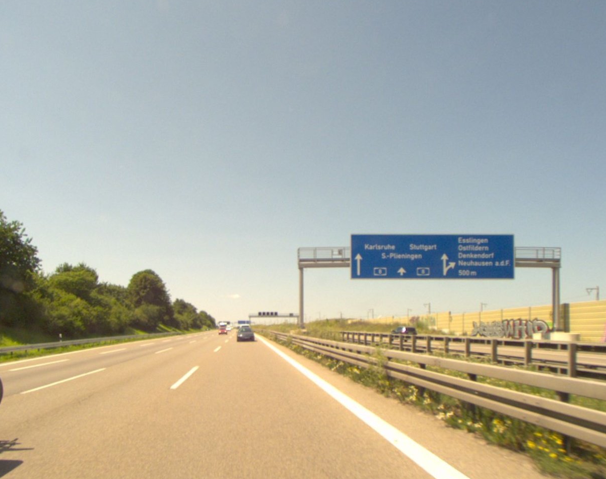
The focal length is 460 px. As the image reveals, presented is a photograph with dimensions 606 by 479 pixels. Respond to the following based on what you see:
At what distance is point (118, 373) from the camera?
1570 cm

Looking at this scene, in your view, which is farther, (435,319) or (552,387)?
(435,319)

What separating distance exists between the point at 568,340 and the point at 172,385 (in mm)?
33709

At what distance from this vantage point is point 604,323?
39.3 meters

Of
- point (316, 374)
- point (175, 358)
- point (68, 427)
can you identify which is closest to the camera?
point (68, 427)

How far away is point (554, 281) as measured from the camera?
43.8m

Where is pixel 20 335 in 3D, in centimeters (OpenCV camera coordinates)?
(-2318, 764, 3418)

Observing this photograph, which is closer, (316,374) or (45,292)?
(316,374)

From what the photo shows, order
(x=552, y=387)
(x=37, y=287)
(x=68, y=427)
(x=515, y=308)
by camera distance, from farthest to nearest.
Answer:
(x=515, y=308), (x=37, y=287), (x=552, y=387), (x=68, y=427)

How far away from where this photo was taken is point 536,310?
1888 inches

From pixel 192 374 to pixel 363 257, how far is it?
27857 mm

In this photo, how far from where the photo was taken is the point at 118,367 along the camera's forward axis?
18126mm

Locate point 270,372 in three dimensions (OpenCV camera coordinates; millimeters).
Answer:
(-1163, 4563, 15211)

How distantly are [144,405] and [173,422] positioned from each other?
2.12 m

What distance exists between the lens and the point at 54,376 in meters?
14.8

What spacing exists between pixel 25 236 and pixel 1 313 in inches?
316

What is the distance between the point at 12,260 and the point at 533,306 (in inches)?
1937

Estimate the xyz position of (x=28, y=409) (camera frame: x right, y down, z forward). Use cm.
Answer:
(-584, 354, 862)

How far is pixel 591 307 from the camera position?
134ft

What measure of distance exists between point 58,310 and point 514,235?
42.6m

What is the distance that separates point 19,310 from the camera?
3707 centimetres

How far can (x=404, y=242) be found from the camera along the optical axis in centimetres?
4210

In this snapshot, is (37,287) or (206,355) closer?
(206,355)
